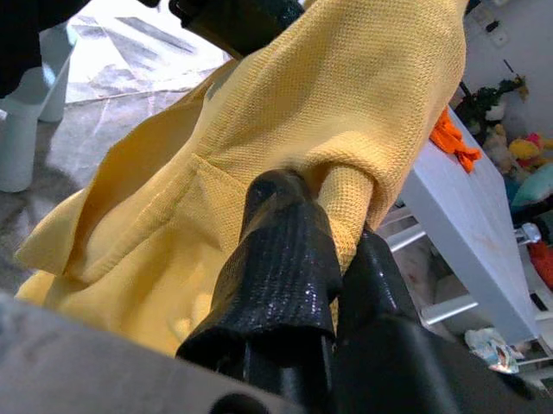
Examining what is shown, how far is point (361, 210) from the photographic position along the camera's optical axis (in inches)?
3.02

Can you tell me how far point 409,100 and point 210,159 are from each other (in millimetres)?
63

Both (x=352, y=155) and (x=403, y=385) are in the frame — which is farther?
(x=352, y=155)

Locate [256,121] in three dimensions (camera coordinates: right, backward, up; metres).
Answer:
(-0.006, -0.111, 0.026)

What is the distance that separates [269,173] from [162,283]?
7.3cm

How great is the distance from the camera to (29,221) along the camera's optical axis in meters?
0.911

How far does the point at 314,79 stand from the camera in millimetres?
105

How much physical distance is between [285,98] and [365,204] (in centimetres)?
4.7

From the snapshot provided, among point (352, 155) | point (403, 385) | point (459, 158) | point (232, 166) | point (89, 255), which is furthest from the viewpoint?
point (459, 158)

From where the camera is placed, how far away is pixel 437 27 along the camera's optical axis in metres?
0.087

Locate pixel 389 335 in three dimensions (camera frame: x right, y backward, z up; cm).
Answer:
(2.1, -6.2, -2.4)

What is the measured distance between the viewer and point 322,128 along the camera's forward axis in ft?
0.330

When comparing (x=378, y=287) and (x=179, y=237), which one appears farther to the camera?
(x=179, y=237)

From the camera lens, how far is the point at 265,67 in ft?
0.343

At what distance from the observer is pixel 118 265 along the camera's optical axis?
5.29 inches

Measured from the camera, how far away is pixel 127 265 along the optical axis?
0.131 metres

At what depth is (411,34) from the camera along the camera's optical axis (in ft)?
0.287

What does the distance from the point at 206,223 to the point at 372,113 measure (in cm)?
6.3

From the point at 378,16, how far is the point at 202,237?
0.279ft

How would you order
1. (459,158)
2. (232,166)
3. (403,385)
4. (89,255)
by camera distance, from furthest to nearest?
1. (459,158)
2. (89,255)
3. (232,166)
4. (403,385)

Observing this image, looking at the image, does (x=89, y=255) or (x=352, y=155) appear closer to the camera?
(x=352, y=155)

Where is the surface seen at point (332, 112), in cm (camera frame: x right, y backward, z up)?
(1.7, -10.1, 2.6)

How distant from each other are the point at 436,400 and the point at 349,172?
1.90 inches
